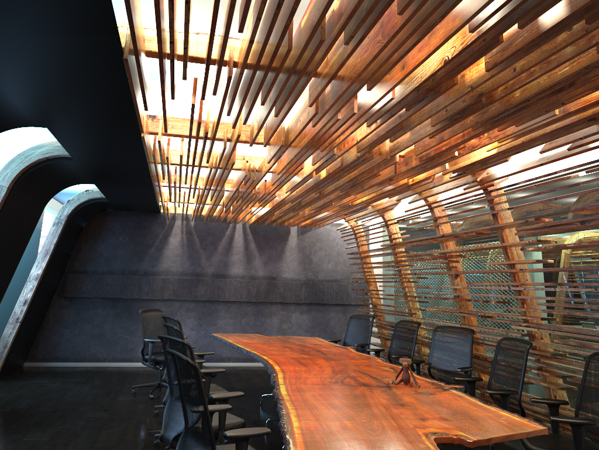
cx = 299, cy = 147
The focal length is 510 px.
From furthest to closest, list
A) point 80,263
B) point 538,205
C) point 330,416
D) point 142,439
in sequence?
point 80,263, point 538,205, point 142,439, point 330,416

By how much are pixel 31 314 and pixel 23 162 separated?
4223 millimetres

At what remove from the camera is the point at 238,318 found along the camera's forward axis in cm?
1088

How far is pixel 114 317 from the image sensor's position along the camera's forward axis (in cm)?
1035

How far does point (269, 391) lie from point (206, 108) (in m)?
5.01

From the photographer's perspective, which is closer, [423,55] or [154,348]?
[423,55]

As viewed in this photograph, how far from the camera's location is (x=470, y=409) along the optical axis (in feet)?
12.5

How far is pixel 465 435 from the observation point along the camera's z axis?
3118 millimetres

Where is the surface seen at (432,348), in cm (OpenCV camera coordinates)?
(169, 254, 650)

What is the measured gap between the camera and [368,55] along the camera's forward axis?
117 inches

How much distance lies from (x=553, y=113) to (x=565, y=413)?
10.3 ft

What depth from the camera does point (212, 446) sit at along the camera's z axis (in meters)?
3.02

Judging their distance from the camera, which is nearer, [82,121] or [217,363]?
[82,121]

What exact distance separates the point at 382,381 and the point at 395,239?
3.38 metres

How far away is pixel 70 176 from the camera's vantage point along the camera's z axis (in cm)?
710

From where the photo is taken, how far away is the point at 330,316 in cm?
1133

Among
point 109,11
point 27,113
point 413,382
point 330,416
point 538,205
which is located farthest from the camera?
point 538,205

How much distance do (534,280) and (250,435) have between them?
500 cm

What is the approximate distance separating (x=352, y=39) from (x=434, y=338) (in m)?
5.11

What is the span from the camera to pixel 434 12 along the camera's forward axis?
93.9 inches

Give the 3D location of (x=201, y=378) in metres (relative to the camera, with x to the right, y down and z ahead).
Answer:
(-0.59, 1.38, 3.08)

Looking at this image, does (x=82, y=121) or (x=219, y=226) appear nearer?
(x=82, y=121)

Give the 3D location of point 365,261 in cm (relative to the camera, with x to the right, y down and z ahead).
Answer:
(130, 224, 1011)
